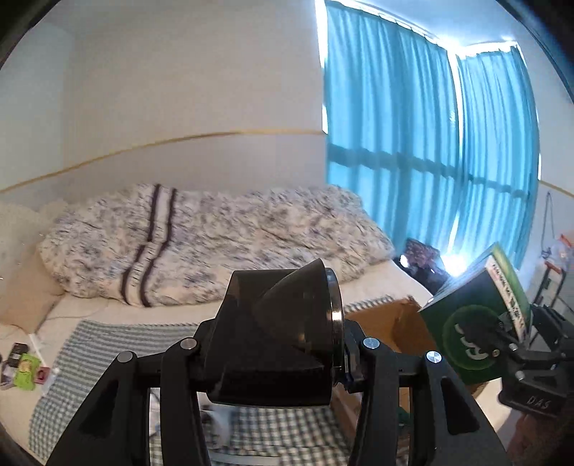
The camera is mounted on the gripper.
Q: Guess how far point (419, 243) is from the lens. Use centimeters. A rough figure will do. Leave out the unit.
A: 187
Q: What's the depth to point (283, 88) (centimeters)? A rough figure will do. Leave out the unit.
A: 116
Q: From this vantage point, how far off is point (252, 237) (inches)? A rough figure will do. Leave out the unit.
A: 37
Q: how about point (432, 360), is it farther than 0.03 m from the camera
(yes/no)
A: yes
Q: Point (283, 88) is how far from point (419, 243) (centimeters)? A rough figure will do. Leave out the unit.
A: 183
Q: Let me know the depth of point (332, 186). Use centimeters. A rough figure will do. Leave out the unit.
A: 107
